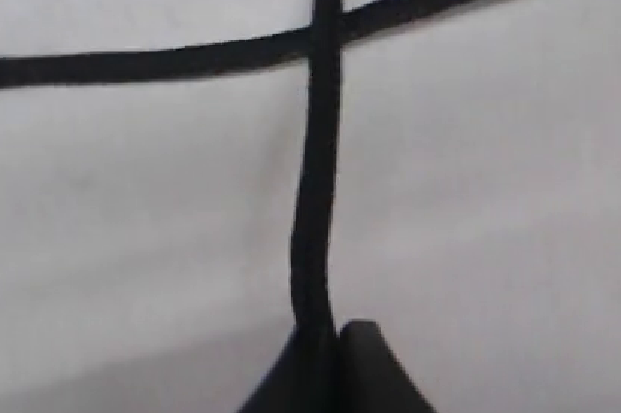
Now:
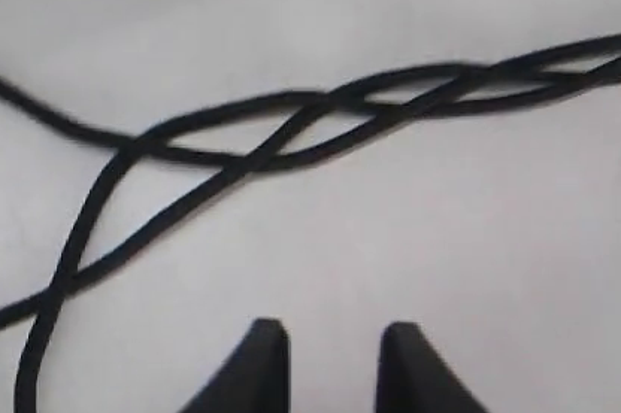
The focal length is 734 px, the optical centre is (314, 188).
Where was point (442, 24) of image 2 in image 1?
out of view
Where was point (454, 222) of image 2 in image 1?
out of view
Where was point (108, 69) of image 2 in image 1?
out of view
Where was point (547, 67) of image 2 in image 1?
out of view
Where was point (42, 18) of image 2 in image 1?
out of view
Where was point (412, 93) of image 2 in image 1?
out of view
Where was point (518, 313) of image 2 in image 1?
out of view
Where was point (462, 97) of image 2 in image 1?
out of view
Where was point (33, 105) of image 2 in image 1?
out of view
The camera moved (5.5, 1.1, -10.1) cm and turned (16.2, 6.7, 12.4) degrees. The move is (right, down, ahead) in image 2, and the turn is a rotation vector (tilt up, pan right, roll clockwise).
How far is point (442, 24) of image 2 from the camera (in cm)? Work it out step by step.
In image 1: out of view, so can't triangulate
Depth by eye ≈ 31.3 cm
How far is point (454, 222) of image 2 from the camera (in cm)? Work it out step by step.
In image 1: out of view, so can't triangulate
Depth by eye ≈ 30.3 cm
